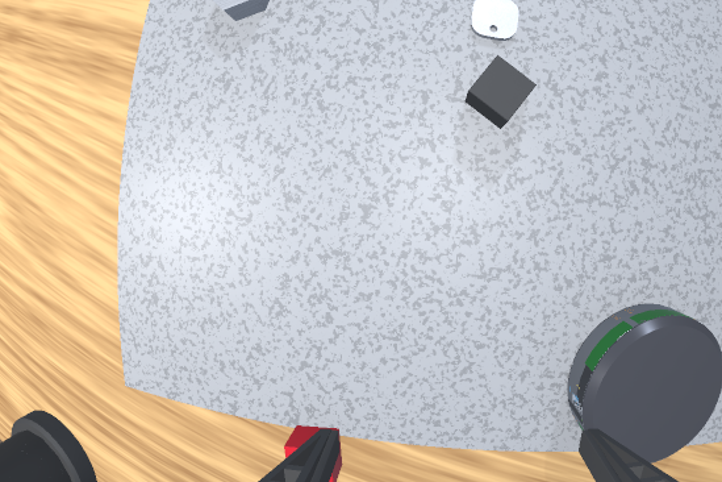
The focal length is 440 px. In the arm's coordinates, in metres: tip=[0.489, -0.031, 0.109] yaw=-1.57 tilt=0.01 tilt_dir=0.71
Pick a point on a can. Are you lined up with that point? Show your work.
Can: at (647, 379)
Spot straight below the gripper: (447, 320)
Gap right in the picture ≈ 0.098 m
Gap up in the picture ≈ -0.022 m
Picture right, in the arm's axes = (cos(yaw), sin(yaw)) = (cos(-1.57), sin(-1.57)) = (0.001, -1.000)
Picture up, in the arm's axes = (-sin(yaw), cos(yaw)) = (1.000, 0.001)
Move = gap right · picture right + gap up · picture up = 0.098 · (0.001, -1.000) + (-0.022) · (1.000, 0.001) = (-0.022, -0.098) m
New position = tip + move = (0.489, -0.031) + (-0.022, -0.098) = (0.467, -0.129) m
Distance to move = √((-0.022)² + (-0.098)²) = 0.100 m
Lined up (within 0.02 m)? 0.100 ≥ 0.02, so no
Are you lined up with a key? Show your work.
Key: at (495, 11)
Spot straight below the gripper: (447, 320)
Gap right in the picture ≈ 0.023 m
Gap up in the picture ≈ 0.159 m
Picture right, in the arm's axes = (cos(yaw), sin(yaw)) = (cos(-1.57), sin(-1.57)) = (0.001, -1.000)
Picture up, in the arm's axes = (-sin(yaw), cos(yaw)) = (1.000, 0.001)
Move = gap right · picture right + gap up · picture up = 0.023 · (0.001, -1.000) + 0.159 · (1.000, 0.001) = (0.159, -0.023) m
New position = tip + move = (0.489, -0.031) + (0.159, -0.023) = (0.648, -0.054) m
Distance to move = √(0.159² + (-0.023)²) = 0.161 m
Lined up (within 0.02 m)? 0.161 ≥ 0.02, so no
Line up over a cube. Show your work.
Cube: at (499, 91)
Spot straight below the gripper: (447, 320)
Gap right in the picture ≈ 0.021 m
Gap up in the picture ≈ 0.110 m
Picture right, in the arm's axes = (cos(yaw), sin(yaw)) = (cos(-1.57), sin(-1.57)) = (0.001, -1.000)
Picture up, in the arm's axes = (-sin(yaw), cos(yaw)) = (1.000, 0.001)
Move = gap right · picture right + gap up · picture up = 0.021 · (0.001, -1.000) + 0.110 · (1.000, 0.001) = (0.110, -0.021) m
New position = tip + move = (0.489, -0.031) + (0.110, -0.021) = (0.599, -0.052) m
Distance to move = √(0.110² + (-0.021)²) = 0.112 m
Lined up to begin with (within 0.02 m)? 0.112 ≥ 0.02, so no
